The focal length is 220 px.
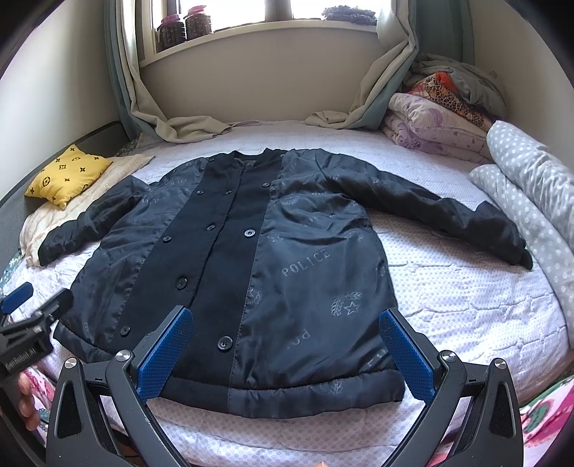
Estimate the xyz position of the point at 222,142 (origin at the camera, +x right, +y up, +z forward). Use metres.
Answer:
(-0.234, 0.397, 0.760)

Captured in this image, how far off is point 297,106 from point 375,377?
111.1 centimetres

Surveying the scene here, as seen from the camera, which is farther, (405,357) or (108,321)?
(108,321)

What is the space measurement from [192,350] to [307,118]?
1093 millimetres

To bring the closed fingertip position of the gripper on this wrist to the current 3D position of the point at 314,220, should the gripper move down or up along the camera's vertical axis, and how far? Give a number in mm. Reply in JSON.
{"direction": "up", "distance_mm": 73}

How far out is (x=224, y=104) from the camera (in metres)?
0.929

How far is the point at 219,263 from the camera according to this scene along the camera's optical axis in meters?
0.274

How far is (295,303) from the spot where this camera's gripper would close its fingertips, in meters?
0.085

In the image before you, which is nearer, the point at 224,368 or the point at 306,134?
the point at 224,368

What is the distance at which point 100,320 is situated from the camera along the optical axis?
0.680 feet

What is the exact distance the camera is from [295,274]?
23.8 cm

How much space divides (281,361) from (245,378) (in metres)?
0.035

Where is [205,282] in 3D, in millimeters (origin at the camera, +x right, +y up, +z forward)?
(-93, -43, 250)

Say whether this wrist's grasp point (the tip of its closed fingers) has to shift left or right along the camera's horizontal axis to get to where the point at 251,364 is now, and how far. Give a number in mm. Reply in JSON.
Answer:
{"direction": "left", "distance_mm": 29}

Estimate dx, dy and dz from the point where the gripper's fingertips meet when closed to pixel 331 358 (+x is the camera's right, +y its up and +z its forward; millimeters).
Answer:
(37, -53, 30)

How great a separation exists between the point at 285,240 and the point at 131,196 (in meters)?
0.379

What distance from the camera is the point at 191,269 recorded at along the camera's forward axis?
0.880 ft

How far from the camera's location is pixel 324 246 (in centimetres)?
26.0

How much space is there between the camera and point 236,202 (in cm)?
40.8

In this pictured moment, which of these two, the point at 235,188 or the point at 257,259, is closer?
the point at 257,259

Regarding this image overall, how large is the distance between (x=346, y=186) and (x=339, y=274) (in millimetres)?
185

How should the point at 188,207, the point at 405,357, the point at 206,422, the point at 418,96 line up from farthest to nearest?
the point at 418,96 > the point at 188,207 > the point at 206,422 > the point at 405,357

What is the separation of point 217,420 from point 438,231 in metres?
0.395

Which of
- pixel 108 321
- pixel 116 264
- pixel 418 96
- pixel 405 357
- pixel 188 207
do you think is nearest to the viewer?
pixel 405 357

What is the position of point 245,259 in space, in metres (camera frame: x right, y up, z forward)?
(-0.048, -0.017, 0.274)

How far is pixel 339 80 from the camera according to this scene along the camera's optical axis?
31.95 inches

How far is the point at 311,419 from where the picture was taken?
14.1cm
